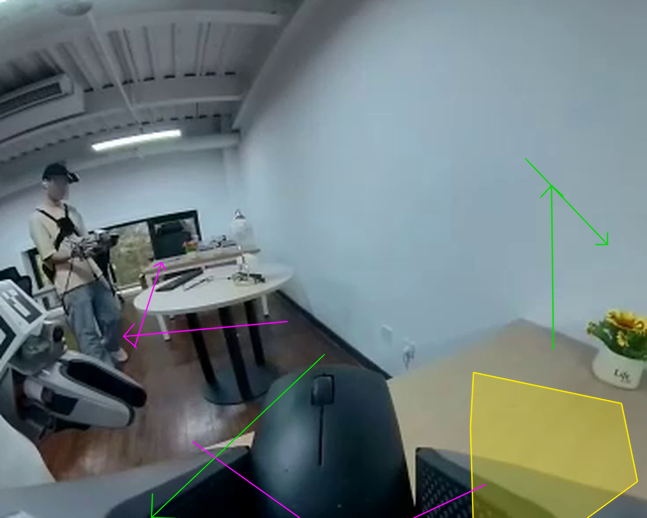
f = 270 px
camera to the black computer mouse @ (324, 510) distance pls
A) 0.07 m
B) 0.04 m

A

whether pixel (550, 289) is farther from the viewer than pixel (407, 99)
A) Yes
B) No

B

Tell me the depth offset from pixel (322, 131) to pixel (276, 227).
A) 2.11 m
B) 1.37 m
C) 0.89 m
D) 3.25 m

B

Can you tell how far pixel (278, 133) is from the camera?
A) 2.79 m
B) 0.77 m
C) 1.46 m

A

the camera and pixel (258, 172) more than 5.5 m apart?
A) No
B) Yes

A

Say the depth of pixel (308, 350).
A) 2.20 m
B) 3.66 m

A

